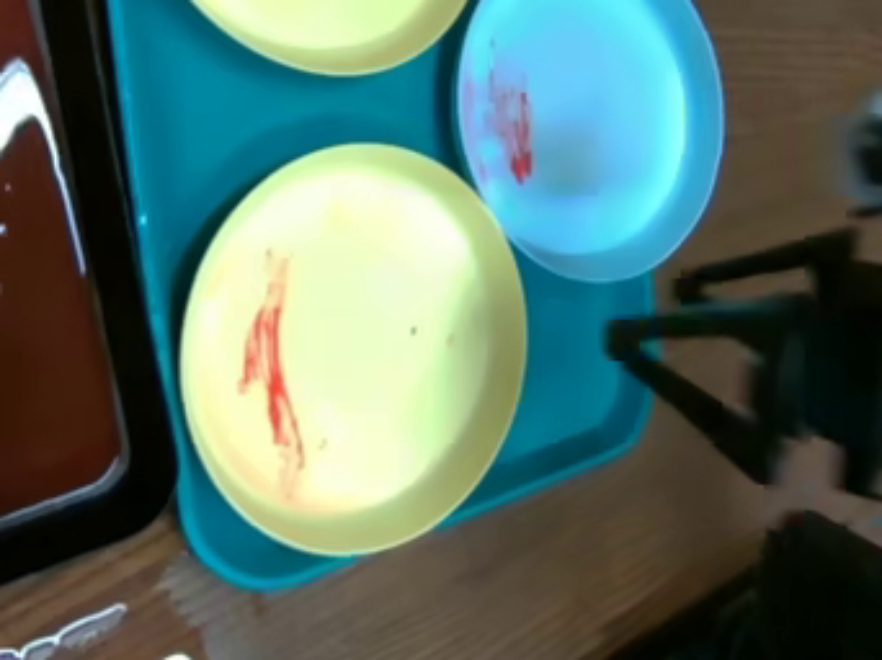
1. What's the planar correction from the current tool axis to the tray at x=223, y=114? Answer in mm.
left 57 mm and down 36 mm
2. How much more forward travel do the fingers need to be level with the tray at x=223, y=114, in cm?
28.4 cm
